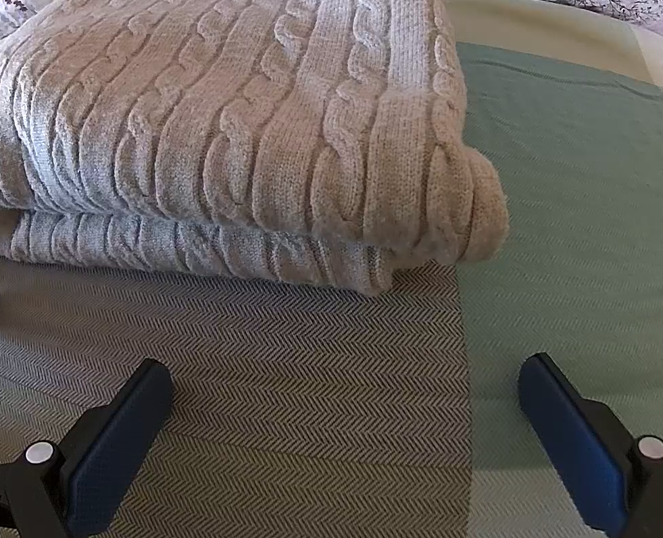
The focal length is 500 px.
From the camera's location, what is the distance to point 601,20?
10.88 inches

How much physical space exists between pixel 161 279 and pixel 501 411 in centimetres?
12.1

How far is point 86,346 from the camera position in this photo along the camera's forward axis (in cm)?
14.2

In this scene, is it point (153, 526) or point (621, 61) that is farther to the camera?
point (621, 61)

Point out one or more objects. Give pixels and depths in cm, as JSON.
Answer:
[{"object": "checked bedspread", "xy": [618, 209], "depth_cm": 16.1}]

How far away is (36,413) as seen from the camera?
0.423 feet

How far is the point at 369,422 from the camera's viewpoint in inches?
4.89

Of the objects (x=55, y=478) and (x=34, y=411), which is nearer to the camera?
(x=55, y=478)

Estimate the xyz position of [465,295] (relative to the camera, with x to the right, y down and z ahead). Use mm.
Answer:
(44, 9, 145)

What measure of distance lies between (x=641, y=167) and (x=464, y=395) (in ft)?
0.482

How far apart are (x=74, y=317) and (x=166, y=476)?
0.070m

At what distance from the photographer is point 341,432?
0.124m

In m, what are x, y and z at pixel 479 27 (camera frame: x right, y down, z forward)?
(0.093, -0.156, 0.250)

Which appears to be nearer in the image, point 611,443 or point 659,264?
point 611,443

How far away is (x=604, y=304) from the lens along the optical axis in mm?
139

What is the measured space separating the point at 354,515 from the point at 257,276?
0.252 feet

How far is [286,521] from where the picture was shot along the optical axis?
0.110 metres

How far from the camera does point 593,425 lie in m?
0.069
